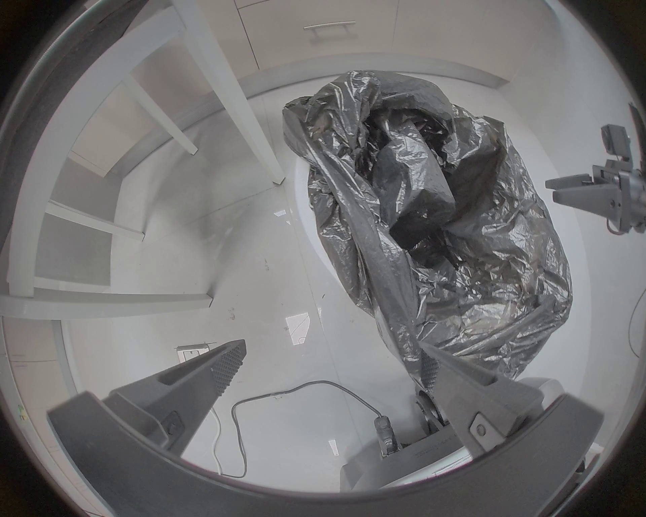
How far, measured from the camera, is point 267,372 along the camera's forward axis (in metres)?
0.327

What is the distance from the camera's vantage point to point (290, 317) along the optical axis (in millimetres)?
344

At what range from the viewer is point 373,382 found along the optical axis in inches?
12.23

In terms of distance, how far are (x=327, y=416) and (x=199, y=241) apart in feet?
1.693

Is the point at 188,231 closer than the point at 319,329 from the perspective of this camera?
No

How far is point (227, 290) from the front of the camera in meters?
0.362

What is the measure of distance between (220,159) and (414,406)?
0.820 m

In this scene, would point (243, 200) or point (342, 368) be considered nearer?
point (342, 368)

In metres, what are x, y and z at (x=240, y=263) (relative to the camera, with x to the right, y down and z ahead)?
(-0.186, 0.009, 0.370)

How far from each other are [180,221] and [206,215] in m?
0.097

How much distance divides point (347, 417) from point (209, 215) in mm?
586

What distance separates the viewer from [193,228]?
39.5 centimetres

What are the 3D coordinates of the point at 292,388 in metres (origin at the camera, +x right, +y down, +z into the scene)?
(-0.067, 0.278, 0.319)

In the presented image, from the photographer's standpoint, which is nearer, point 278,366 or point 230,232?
point 278,366

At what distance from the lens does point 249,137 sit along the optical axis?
9.76 inches

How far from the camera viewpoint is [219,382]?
0.064 meters

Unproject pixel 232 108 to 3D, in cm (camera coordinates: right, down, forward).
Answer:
(-13.0, -21.6, 18.3)

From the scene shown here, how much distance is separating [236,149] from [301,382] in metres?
0.628

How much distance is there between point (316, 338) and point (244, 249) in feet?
0.817

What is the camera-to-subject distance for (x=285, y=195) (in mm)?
389

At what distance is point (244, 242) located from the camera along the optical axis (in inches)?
14.83
